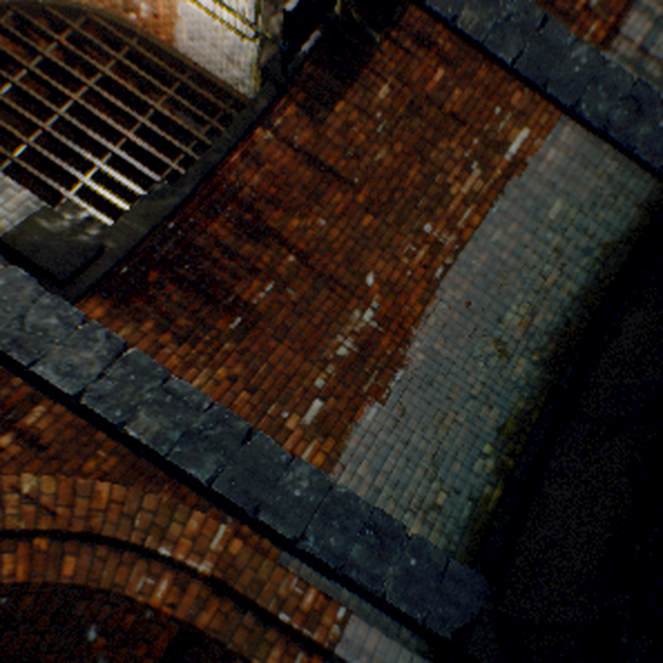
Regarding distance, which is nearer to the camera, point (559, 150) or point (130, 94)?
point (559, 150)

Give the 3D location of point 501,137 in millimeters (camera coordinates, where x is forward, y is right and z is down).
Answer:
(7684, 1856, -2057)

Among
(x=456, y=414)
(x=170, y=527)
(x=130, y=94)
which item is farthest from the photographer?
(x=130, y=94)

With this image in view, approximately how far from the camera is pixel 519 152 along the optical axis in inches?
302

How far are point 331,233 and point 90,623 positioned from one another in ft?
13.4

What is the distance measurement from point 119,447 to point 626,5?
6.81 m

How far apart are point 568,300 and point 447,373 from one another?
5.39 feet

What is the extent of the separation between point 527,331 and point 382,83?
119 inches

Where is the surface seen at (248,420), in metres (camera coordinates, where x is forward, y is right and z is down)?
(6.03, -0.66, 0.77)

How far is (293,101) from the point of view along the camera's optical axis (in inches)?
299

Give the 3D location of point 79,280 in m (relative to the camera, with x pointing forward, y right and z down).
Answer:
(6.16, -2.04, -0.40)

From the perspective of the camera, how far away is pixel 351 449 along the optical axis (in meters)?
6.20

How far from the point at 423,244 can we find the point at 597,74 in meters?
2.62

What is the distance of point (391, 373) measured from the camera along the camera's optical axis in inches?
264

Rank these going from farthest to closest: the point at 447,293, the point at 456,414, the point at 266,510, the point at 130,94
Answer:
1. the point at 130,94
2. the point at 447,293
3. the point at 456,414
4. the point at 266,510

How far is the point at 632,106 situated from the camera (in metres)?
7.49

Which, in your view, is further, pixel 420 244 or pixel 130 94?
pixel 130 94

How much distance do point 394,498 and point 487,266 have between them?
2.72 metres

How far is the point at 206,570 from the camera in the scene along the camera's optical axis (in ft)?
16.2

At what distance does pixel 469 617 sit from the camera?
17.7 ft

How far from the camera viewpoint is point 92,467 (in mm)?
5292

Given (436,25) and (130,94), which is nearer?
(436,25)

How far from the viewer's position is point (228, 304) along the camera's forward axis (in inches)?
260
